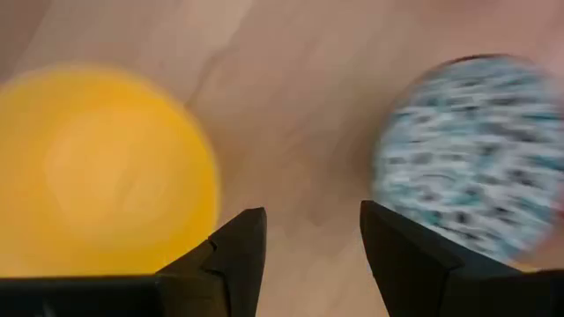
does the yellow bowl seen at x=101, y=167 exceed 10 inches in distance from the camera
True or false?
False
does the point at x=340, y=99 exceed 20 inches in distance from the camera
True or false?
False
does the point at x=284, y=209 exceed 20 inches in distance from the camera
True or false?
False
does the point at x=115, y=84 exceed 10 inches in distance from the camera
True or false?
False
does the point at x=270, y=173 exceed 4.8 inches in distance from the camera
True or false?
True
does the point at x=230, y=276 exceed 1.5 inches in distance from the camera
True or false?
True
